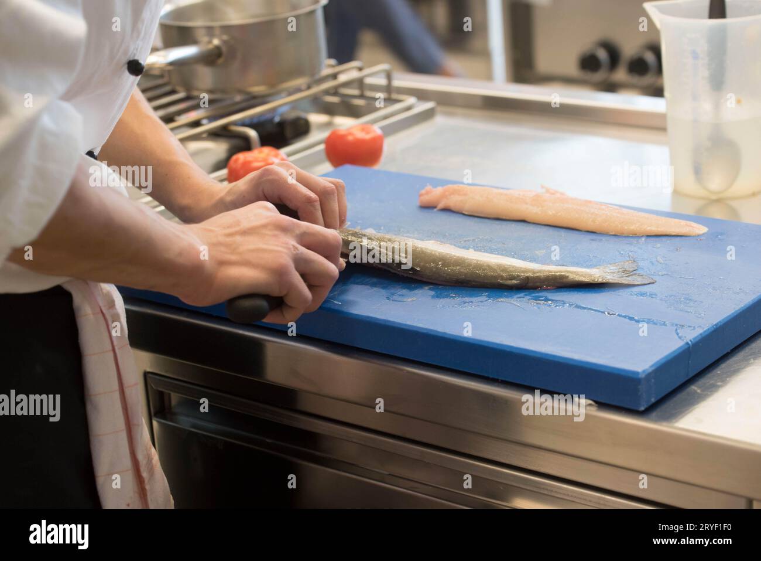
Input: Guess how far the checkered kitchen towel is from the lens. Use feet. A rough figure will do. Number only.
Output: 4
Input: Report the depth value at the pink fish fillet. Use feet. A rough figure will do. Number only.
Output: 5
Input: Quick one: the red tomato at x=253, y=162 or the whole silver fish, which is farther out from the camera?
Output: red tomato
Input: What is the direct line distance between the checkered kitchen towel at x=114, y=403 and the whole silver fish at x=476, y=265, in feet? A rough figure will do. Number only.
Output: 1
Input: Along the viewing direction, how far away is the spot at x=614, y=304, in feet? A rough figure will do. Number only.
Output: 4
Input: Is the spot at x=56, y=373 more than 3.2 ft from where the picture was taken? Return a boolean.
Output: true
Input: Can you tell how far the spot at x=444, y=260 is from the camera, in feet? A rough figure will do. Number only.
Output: 4
